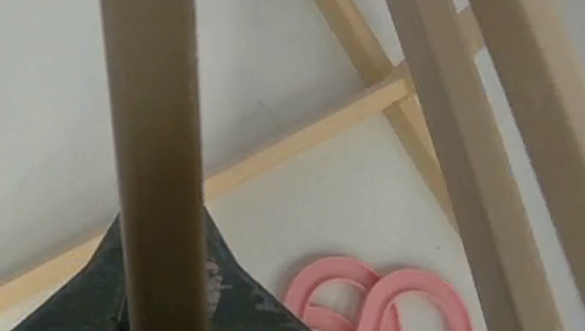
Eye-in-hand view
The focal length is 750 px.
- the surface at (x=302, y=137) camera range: 487 mm
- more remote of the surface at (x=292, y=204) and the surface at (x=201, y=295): The surface at (x=292, y=204)
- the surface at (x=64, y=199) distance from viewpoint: 463 mm
